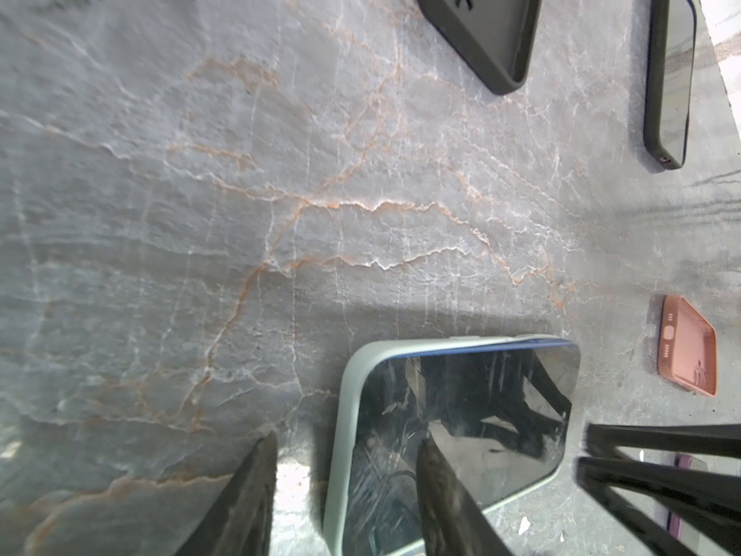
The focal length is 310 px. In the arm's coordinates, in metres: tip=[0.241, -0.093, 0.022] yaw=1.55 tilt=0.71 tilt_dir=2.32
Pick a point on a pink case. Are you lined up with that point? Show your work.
Pink case: at (686, 356)
Spot straight below the gripper: (326, 438)
Error right in the picture ≈ 0.425 m
Error up in the picture ≈ -0.030 m (as if seen from straight overhead; perspective puts the point's pixel above the landing spot)
Picture right, in the arm's axes = (cos(yaw), sin(yaw)) = (cos(1.55), sin(1.55)) = (0.021, 1.000)
Picture up, in the arm's axes = (-sin(yaw), cos(yaw)) = (-1.000, 0.021)
Move = error right · picture right + error up · picture up = 0.425 · (0.021, 1.000) + (-0.030) · (-1.000, 0.021) = (0.039, 0.424) m
New position = tip + move = (0.241, -0.093) + (0.039, 0.424) = (0.280, 0.331) m
Length of the move = √(0.039² + 0.424²) = 0.426 m
Lined up (within 0.02 m)? 0.426 ≥ 0.02, so no
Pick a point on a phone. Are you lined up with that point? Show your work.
Phone: at (674, 20)
Spot straight below the gripper: (326, 438)
Error right in the picture ≈ 0.346 m
Error up in the picture ≈ 0.262 m
Picture right, in the arm's axes = (cos(yaw), sin(yaw)) = (cos(1.55), sin(1.55)) = (0.021, 1.000)
Picture up, in the arm's axes = (-sin(yaw), cos(yaw)) = (-1.000, 0.021)
Move = error right · picture right + error up · picture up = 0.346 · (0.021, 1.000) + 0.262 · (-1.000, 0.021) = (-0.255, 0.352) m
New position = tip + move = (0.241, -0.093) + (-0.255, 0.352) = (-0.014, 0.259) m
Length of the move = √((-0.255)² + 0.352²) = 0.435 m
Lined up (within 0.02 m)? 0.435 ≥ 0.02, so no
